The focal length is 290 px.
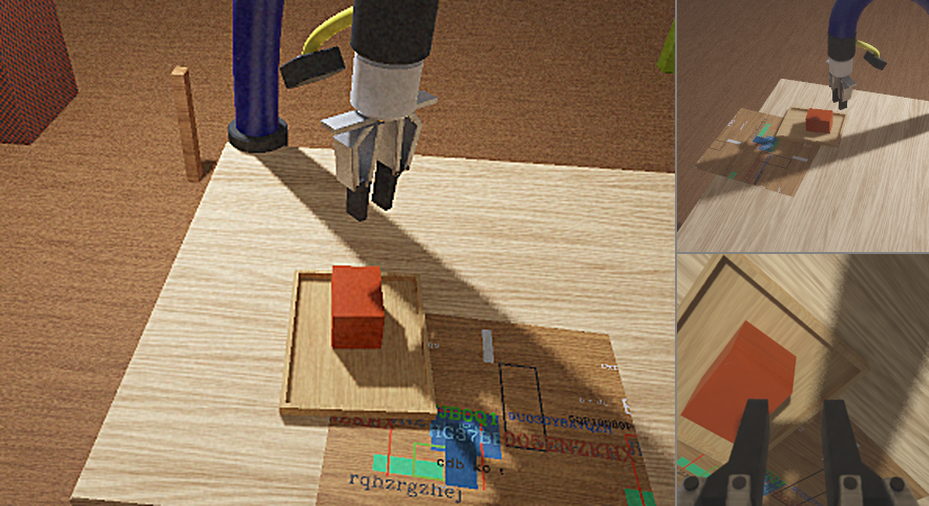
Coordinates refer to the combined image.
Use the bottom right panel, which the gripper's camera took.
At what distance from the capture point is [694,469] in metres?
0.330

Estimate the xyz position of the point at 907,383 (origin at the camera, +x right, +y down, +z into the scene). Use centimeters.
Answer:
(9.0, 0.3, 24.9)

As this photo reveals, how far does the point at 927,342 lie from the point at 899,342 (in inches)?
0.87

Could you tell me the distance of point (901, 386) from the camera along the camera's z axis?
0.251m

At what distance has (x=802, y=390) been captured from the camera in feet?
0.830

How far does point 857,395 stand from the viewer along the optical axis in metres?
0.258

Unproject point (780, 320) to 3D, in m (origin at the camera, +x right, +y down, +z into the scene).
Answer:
(-0.017, -0.045, 0.215)

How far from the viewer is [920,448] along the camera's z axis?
0.968 feet

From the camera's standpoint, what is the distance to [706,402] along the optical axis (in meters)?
0.203

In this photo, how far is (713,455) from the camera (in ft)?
0.974

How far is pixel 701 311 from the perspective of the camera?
214 millimetres

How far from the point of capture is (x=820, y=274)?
198mm

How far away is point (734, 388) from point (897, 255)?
0.140 m

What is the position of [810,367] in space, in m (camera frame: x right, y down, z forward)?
(0.006, -0.010, 0.239)

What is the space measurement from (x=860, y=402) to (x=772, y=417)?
0.275 ft
